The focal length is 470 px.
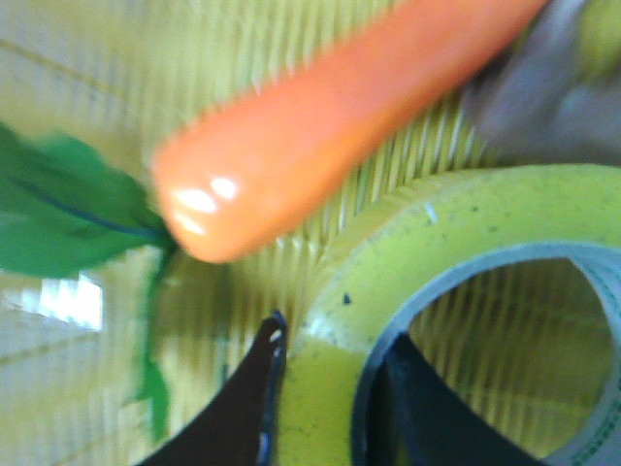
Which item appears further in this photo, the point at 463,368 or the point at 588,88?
the point at 463,368

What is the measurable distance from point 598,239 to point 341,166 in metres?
0.075

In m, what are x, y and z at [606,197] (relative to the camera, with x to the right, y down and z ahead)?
(0.049, -0.004, 0.080)

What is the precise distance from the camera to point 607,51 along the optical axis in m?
0.154

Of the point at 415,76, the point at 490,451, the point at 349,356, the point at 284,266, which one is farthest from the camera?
the point at 284,266

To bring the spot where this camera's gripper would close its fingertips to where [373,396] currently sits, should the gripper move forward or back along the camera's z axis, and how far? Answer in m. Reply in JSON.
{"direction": "back", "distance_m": 0.035}

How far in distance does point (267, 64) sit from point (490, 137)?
8.5 centimetres

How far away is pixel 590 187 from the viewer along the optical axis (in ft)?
0.258

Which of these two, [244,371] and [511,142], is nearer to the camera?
[244,371]

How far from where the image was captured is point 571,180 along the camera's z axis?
78mm

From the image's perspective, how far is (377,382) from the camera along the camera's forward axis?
3.33 inches

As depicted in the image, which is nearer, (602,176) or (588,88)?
(602,176)

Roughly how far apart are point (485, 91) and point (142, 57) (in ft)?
0.407

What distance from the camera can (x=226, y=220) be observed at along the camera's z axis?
0.141 metres

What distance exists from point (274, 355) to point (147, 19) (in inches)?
5.65

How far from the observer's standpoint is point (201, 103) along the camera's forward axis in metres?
0.181

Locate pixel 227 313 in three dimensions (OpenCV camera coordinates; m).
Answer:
(-0.033, 0.035, 0.182)

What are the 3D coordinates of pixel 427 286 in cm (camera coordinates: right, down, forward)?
(2.0, 1.1, 8.2)

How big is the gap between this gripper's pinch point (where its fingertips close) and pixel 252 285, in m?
0.070

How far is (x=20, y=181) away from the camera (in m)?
0.126

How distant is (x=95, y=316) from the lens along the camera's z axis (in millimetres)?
187

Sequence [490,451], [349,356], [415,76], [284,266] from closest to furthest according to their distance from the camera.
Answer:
[490,451] → [349,356] → [415,76] → [284,266]

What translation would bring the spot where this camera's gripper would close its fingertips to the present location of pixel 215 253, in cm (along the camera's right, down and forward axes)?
(-3.1, -2.2, 2.9)

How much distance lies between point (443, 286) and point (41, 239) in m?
0.105

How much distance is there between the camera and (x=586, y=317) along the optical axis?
18.0cm

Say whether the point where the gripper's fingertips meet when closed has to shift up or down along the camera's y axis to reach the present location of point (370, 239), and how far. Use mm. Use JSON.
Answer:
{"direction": "up", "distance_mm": 29}

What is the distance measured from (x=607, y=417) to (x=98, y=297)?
0.576 ft
